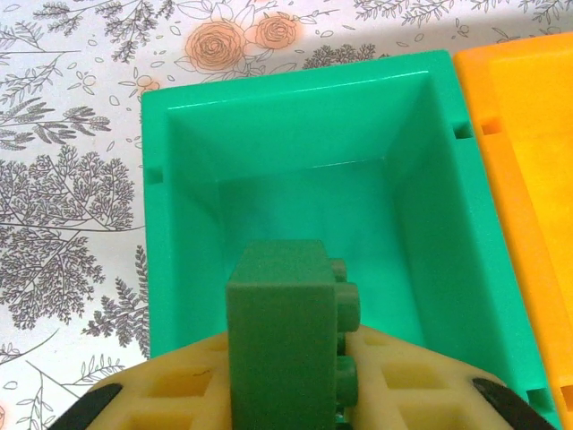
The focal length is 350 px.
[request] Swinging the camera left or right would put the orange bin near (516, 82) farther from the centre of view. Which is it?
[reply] Left
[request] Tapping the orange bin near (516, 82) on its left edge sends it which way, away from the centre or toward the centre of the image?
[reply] Away from the centre
